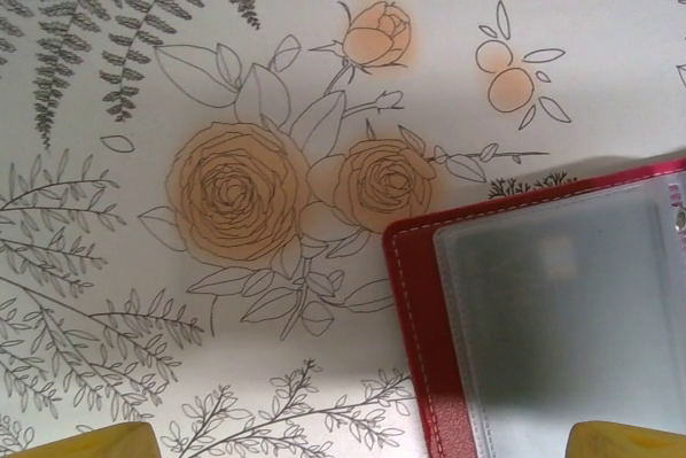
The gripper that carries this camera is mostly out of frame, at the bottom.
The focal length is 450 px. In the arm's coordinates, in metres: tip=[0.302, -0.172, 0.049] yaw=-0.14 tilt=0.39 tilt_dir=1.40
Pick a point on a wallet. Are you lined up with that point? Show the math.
Wallet: pixel (559, 307)
Spot straight below the gripper: (377, 386)
Offset right in the image ≈ 0.052 m
Offset up in the image ≈ 0.023 m
Image right, in the arm's axes = (cos(yaw), sin(yaw)) = (cos(-0.14), sin(-0.14)) = (0.990, -0.140)
Image up, in the arm's axes = (-sin(yaw), cos(yaw)) = (0.140, 0.990)
Move = offset right × image right + offset up × image up = 0.052 × (0.990, -0.140) + 0.023 × (0.140, 0.990) = (0.055, 0.015) m
Goal = tip + move = (0.302, -0.172) + (0.055, 0.015) = (0.357, -0.157) m
Distance to move = √(0.055² + 0.015²) = 0.057 m
Lined up (within 0.02 m)? 0.057 ≥ 0.02, so no
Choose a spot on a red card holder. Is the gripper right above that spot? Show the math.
Red card holder: pixel (408, 246)
Spot straight below the gripper: (377, 386)
Offset right in the image ≈ 0.011 m
Offset up in the image ≈ 0.040 m
Image right, in the arm's axes = (cos(yaw), sin(yaw)) = (cos(-0.14), sin(-0.14)) = (0.990, -0.140)
Image up, in the arm's axes = (-sin(yaw), cos(yaw)) = (0.140, 0.990)
Move = offset right × image right + offset up × image up = 0.011 × (0.990, -0.140) + 0.040 × (0.140, 0.990) = (0.016, 0.038) m
Goal = tip + move = (0.302, -0.172) + (0.016, 0.038) = (0.318, -0.134) m
Distance to move = √(0.016² + 0.038²) = 0.041 m
Lined up (within 0.02 m)? 0.041 ≥ 0.02, so no
